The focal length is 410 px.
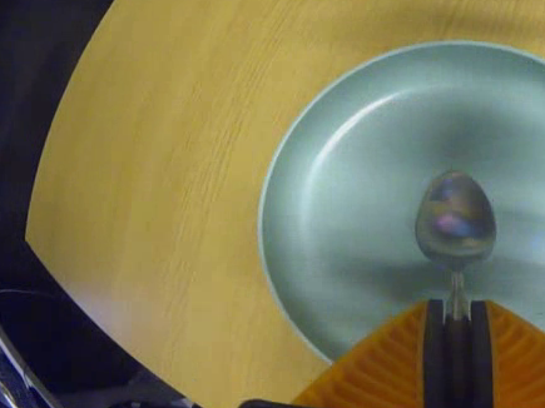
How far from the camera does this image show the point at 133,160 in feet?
1.14

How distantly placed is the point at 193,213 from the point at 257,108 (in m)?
0.10

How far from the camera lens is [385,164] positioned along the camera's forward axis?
21.6cm

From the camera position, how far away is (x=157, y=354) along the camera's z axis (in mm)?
314

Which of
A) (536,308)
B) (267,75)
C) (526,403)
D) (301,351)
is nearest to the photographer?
(526,403)

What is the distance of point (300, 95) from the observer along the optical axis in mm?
262

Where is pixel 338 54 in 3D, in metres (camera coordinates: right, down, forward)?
(0.038, -0.112, 0.253)

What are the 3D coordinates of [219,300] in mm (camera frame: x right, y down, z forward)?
(-41, 75, 277)

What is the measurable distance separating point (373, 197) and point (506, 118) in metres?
0.09

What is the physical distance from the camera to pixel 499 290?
178 millimetres

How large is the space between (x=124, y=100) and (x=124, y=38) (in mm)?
97

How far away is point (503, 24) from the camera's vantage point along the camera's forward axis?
0.20 m

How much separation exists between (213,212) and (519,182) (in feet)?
0.65

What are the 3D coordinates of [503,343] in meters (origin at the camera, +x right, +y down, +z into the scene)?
(0.062, 0.051, 0.102)

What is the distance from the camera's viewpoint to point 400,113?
213mm

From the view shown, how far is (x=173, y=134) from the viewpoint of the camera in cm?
32.3

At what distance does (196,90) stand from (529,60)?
9.69 inches

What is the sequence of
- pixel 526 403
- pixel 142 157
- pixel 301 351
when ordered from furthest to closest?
pixel 142 157, pixel 301 351, pixel 526 403

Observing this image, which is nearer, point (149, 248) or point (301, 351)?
point (301, 351)

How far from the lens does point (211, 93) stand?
0.31 metres

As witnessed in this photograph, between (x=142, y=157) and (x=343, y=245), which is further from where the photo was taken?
(x=142, y=157)

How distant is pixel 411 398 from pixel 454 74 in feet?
0.61

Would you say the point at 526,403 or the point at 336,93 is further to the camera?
the point at 336,93
